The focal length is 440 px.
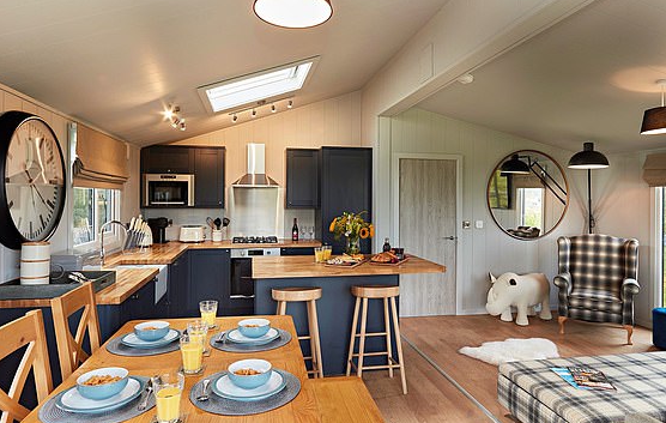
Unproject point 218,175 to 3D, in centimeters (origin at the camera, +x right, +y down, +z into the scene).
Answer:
(-145, -46, 561)

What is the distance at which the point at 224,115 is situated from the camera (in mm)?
5074

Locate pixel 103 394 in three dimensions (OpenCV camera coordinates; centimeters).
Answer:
(-70, 56, 133)

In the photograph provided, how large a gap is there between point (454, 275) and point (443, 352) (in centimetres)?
164

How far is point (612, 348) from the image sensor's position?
4.36 metres

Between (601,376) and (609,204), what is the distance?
3.70 metres

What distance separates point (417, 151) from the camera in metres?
5.56

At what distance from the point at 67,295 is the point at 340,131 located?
4.59m

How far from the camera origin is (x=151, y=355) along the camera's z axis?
70.3 inches

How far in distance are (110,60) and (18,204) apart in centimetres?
98

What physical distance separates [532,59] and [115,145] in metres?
3.79

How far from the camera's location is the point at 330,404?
2284mm

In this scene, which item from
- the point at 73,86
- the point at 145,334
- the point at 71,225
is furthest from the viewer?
the point at 71,225

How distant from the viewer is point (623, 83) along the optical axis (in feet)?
11.7

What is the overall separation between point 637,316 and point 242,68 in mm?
5287

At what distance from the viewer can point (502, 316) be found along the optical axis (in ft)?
17.6

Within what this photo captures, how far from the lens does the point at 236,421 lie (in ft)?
4.15

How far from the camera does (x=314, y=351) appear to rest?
320 centimetres

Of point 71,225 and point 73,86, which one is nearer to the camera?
point 73,86

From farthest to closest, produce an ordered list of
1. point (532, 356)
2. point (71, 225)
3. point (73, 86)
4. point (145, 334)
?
1. point (532, 356)
2. point (71, 225)
3. point (73, 86)
4. point (145, 334)

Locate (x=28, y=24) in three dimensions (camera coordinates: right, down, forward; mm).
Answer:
(-1305, -800, 1911)

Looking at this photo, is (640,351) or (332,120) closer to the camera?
(640,351)

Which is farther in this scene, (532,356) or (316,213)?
(316,213)
